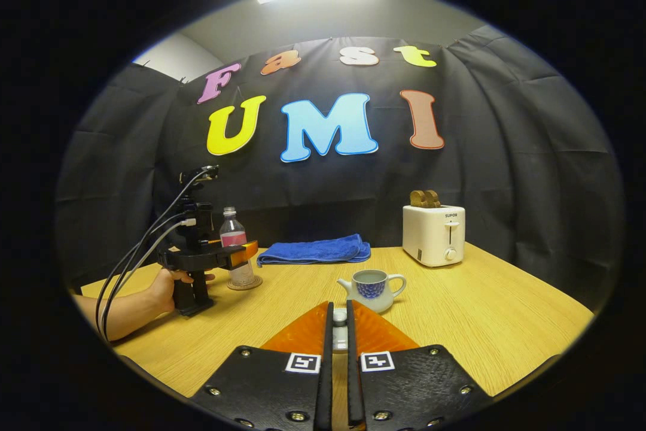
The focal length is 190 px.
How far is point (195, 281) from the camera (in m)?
0.26
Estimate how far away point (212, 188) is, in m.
0.69
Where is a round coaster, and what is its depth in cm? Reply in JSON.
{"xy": [255, 283], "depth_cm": 40.1}
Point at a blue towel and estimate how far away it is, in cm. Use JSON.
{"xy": [346, 249], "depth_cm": 58.2}
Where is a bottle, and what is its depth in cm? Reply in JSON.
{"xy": [231, 229], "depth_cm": 36.4}
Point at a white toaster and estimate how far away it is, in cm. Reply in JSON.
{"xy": [433, 225], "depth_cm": 41.9}
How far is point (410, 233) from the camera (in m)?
0.55
